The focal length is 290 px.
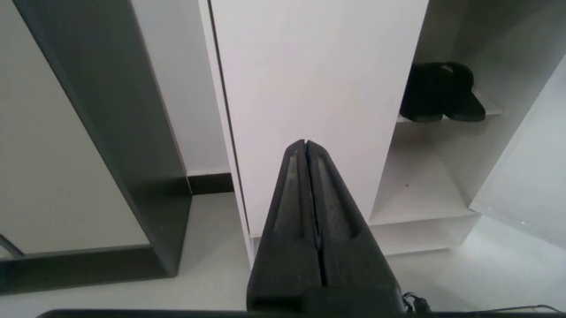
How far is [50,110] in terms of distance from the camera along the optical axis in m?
0.372

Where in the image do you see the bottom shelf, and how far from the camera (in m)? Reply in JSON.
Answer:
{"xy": [416, 191], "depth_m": 0.655}

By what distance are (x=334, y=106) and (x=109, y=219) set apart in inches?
17.06

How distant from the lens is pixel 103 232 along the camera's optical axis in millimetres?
533

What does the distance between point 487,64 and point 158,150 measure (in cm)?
68.9

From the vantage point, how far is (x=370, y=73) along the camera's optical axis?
1.265 feet

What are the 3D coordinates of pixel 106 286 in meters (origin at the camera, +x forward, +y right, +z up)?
(0.653, -0.398, -0.281)

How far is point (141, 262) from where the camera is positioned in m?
0.615

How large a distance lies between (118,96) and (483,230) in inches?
34.67

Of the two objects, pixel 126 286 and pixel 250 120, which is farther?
pixel 126 286

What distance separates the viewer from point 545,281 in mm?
658

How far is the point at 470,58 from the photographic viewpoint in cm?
60.2

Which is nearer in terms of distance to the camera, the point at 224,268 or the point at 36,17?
the point at 36,17

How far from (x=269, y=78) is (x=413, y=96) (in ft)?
0.977

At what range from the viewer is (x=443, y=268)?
2.209ft

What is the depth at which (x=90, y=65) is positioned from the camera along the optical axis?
1.326ft

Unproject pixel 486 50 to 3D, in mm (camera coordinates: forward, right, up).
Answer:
(556, 397, 218)

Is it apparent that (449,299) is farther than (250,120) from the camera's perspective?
Yes
